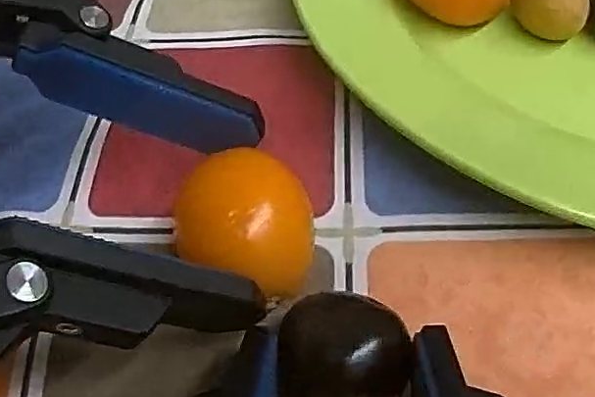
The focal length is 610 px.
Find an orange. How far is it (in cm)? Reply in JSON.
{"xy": [245, 220], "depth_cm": 12.4}
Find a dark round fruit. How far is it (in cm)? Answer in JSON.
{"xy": [344, 361], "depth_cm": 11.2}
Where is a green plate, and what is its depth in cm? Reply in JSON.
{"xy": [551, 132], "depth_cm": 16.6}
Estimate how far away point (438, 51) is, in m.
0.190
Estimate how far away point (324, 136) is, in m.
0.172
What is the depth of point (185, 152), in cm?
16.7
